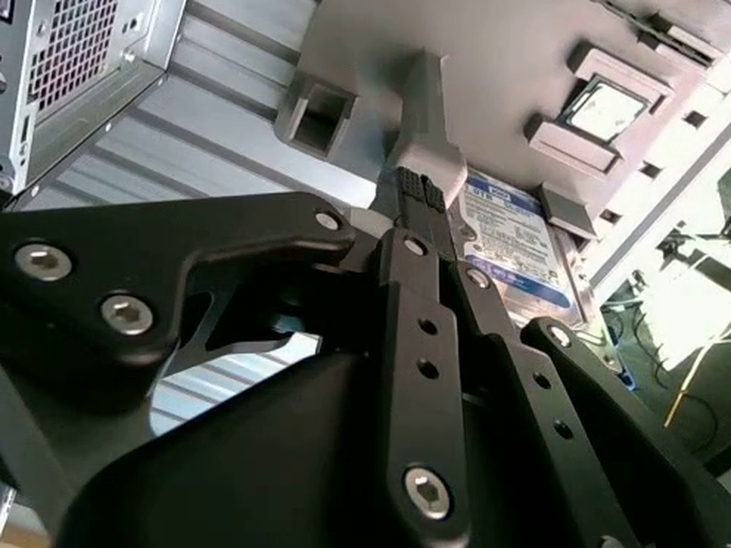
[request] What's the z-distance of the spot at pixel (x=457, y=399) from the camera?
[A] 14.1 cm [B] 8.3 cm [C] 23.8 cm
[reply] [B]
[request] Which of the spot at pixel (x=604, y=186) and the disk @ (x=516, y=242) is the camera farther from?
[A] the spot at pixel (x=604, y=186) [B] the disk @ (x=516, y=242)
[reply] [A]
